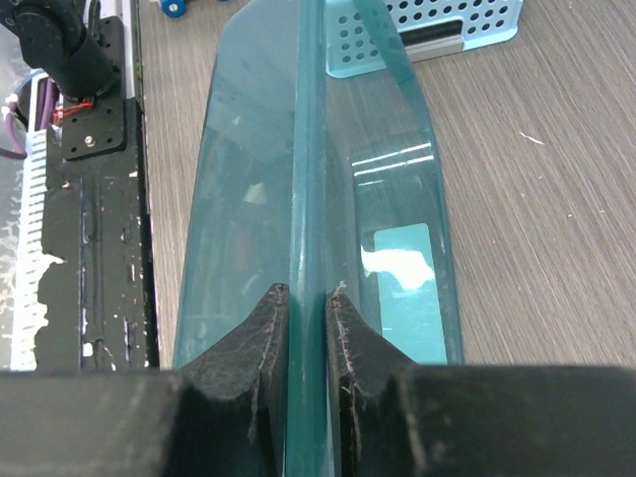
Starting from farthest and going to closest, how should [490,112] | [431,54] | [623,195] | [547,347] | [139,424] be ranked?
[431,54] > [490,112] > [623,195] > [547,347] > [139,424]

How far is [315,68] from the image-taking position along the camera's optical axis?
0.560ft

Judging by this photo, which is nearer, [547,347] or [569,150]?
[547,347]

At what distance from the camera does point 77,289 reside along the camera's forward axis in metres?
0.405

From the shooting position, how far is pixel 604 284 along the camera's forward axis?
0.351 meters

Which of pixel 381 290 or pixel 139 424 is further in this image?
pixel 381 290

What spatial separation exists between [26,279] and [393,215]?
0.351 m

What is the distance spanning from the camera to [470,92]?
0.440 metres

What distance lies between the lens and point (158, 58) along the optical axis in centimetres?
51.4

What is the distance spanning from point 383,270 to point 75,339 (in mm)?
279

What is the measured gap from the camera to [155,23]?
537mm

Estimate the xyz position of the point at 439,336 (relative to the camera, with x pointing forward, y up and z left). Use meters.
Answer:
(0.348, -0.078, -0.097)

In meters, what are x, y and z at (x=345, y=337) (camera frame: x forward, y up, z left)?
(0.098, -0.022, -0.006)

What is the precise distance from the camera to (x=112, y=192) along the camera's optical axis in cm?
44.5

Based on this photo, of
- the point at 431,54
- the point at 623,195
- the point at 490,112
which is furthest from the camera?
the point at 431,54

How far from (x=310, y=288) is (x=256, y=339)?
37 mm

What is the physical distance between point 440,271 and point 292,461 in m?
0.287

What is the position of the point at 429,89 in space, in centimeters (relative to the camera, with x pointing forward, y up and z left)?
(44.8, 15.1, -11.4)

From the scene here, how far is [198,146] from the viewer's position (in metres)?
0.451

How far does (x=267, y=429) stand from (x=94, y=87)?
0.500m

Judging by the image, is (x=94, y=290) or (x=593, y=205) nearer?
(x=593, y=205)

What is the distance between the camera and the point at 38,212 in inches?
17.50

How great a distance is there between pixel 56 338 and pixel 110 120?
0.762 ft
